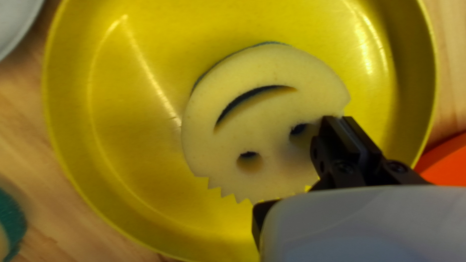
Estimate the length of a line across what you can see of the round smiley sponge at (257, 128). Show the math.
Real span: about 9.7 cm
Endpoints: (232, 193), (290, 46)
Span in the image = sqrt((290 - 232)^2 + (193 - 46)^2) = 158 px
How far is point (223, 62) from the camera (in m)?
0.14
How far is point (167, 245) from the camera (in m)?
0.21
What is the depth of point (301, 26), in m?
0.16
